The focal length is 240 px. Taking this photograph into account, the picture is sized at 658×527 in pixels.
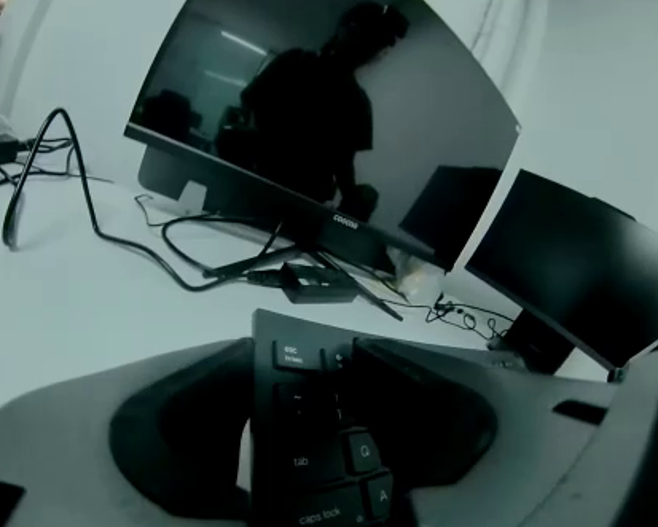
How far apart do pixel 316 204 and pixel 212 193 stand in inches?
6.78

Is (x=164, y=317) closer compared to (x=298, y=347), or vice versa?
(x=298, y=347)

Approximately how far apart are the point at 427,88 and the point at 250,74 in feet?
0.841

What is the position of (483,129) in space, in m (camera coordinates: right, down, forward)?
(0.295, -0.237, 0.371)

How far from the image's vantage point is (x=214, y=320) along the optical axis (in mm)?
204

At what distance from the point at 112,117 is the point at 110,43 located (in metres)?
0.144

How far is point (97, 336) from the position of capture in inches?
4.79

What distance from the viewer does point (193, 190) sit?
32.7cm

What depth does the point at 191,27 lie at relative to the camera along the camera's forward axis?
0.508 ft

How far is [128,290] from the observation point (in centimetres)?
16.7

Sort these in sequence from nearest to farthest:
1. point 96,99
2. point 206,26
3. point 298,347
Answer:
point 298,347 → point 206,26 → point 96,99

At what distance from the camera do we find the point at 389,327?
1.246ft

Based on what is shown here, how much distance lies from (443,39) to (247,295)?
462 millimetres

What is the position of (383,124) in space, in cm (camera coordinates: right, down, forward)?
(7.9, -18.8, 29.7)

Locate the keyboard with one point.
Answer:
(314,459)

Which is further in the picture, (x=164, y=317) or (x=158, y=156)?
(x=158, y=156)

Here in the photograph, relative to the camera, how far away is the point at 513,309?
2.518ft

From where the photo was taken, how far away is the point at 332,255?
1.589 ft
